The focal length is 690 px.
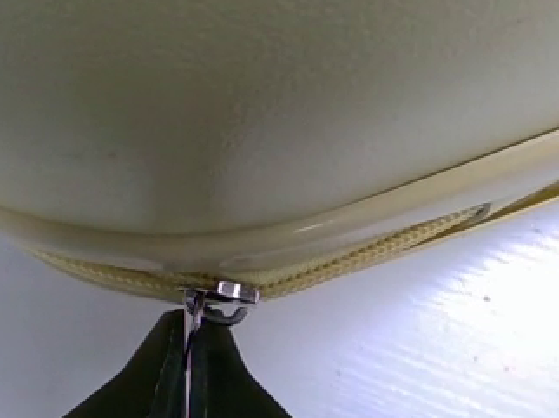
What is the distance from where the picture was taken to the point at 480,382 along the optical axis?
0.234 m

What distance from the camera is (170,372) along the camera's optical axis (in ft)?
0.354

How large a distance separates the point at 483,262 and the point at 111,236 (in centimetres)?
16.1

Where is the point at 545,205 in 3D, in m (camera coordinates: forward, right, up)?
(0.252, 0.092, 0.001)

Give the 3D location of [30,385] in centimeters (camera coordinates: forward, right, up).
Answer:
(22.2, -8.3, -5.8)

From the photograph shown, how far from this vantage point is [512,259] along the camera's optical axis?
0.246 meters

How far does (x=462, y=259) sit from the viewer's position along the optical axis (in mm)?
244

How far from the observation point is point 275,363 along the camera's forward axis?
230 millimetres

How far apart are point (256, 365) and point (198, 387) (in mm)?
130

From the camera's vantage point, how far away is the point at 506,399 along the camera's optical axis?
23.4 cm

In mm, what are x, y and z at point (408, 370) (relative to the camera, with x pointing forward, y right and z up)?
(233, 42, -53)

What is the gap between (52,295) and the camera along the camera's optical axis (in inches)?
9.02

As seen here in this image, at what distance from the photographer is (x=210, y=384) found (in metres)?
0.102

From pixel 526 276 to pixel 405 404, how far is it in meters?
0.061

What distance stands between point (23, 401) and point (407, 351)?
12.8cm

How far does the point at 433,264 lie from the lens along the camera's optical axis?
0.243m
